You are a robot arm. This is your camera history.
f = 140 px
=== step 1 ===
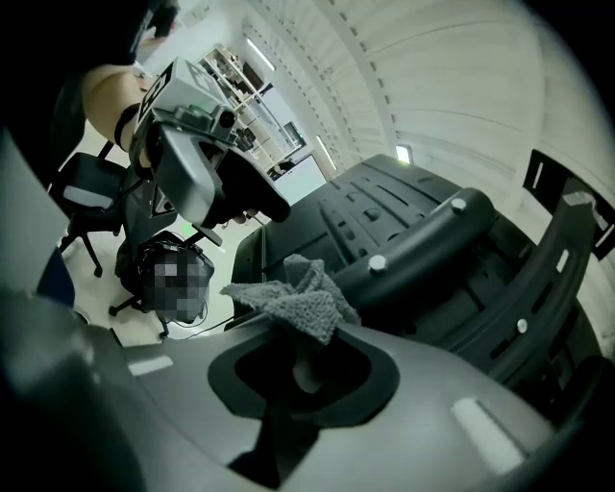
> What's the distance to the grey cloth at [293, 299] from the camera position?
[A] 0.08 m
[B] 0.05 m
A
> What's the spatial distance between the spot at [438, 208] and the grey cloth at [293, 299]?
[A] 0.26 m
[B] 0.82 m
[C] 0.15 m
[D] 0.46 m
C
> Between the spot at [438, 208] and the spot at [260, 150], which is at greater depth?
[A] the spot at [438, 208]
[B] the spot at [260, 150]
B
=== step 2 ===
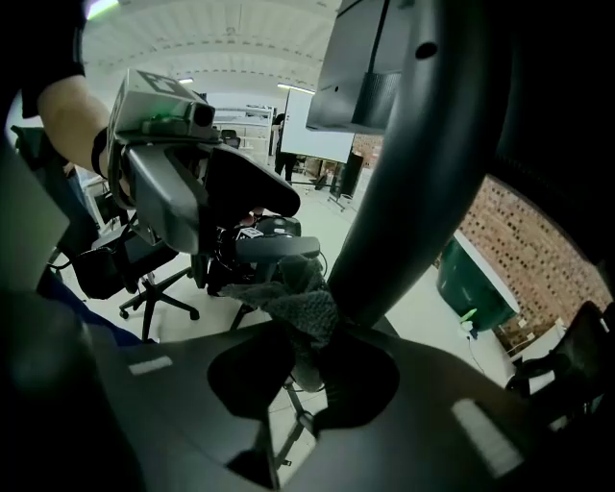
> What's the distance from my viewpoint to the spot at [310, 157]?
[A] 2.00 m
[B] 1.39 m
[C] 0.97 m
A
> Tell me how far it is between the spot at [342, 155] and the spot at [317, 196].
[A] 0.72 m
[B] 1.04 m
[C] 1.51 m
B
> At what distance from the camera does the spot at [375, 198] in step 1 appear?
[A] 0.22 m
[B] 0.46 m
A
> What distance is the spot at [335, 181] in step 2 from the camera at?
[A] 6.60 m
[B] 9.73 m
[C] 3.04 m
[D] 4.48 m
C
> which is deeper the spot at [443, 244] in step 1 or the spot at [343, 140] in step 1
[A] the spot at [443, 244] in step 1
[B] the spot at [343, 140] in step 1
B
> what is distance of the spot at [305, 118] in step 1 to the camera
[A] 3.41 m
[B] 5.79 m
A
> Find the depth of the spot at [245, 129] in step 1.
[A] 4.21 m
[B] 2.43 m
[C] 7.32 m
B
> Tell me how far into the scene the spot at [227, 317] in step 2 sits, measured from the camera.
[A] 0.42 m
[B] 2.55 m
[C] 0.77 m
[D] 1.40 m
C
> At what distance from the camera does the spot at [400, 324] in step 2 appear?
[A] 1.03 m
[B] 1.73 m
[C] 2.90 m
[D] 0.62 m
A
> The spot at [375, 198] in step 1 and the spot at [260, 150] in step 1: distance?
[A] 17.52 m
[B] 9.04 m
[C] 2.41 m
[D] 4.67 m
D
